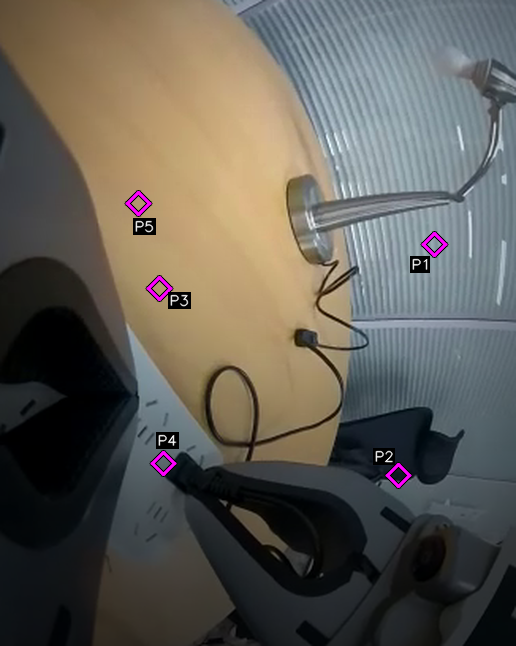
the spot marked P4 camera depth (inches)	4
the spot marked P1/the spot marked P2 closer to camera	spot marked P1
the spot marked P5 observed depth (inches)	6
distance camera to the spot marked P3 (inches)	6
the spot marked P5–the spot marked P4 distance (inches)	6
